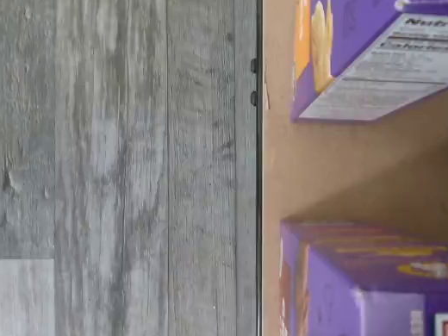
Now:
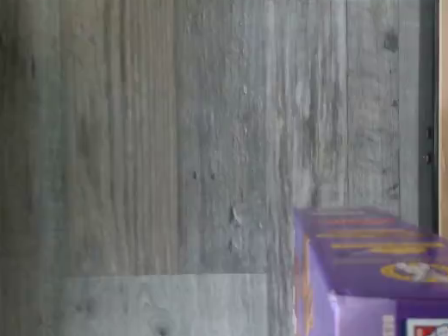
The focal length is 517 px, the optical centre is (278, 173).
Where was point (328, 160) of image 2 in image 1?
[141, 109]
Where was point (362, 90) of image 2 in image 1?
[186, 19]
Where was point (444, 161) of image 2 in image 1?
[267, 100]
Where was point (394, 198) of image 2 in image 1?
[228, 159]
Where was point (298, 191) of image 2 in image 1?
[100, 149]
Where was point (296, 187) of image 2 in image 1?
[98, 143]
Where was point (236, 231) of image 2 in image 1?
[12, 202]
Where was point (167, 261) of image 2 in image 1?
out of view
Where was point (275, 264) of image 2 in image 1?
[66, 245]
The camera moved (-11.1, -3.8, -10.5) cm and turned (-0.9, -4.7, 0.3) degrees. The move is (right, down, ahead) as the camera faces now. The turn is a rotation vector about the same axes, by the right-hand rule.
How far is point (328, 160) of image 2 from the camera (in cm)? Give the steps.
Same point in image 1: (141, 109)
Lens distortion: small
Corrected for the turn = (141, 109) rotated by (0.9, 4.7, -0.3) degrees = (185, 103)
Parallax in x = 185 - 328 = -143 px
Pixels from centre = 185 - 278 = -93 px
Depth = (focal length × move right - pixels from centre × move ahead) / parallax = (517 × (-11.1) - (-93) × (-10.5)) / (-143) = (-5738.7 - 976.5) / (-143) = -6715.2 / (-143) = 47.0 cm
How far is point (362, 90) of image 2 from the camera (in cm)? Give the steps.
Same point in image 1: (186, 19)
Lens distortion: small
Corrected for the turn = (186, 19) rotated by (0.9, 4.7, -0.3) degrees = (228, 12)
Parallax in x = 228 - 362 = -134 px
Pixels from centre = 228 - 278 = -50 px
Depth = (focal length × move right - pixels from centre × move ahead) / parallax = (517 × (-11.1) - (-50) × (-10.5)) / (-134) = (-5738.7 - 525) / (-134) = -6263.7 / (-134) = 46.7 cm
